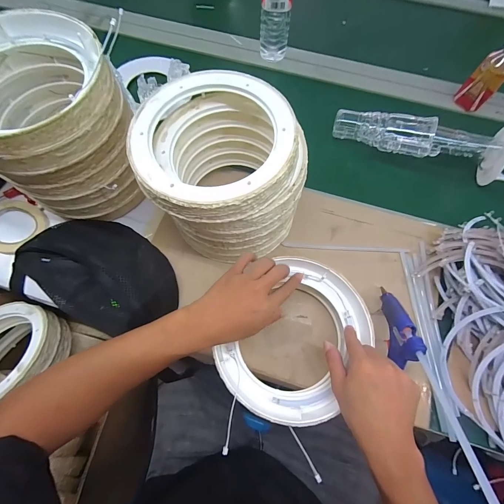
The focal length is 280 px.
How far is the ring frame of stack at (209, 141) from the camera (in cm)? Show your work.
Edges: (126, 139), (297, 139)
Physical size ≈ 20.9 cm
Size in pixels = 297 - 126 = 171 px
Depth = focal length · physical size / size in pixels = 280 · 20.9 / 171 = 34.2 cm
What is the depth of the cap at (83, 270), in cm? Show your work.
Edges: (23, 244), (177, 308)
Physical size ≈ 26.1 cm
Size in pixels = √((177 - 23)² + (308 - 244)²) = 167 px
Depth = focal length · physical size / size in pixels = 280 · 26.1 / 167 = 43.8 cm
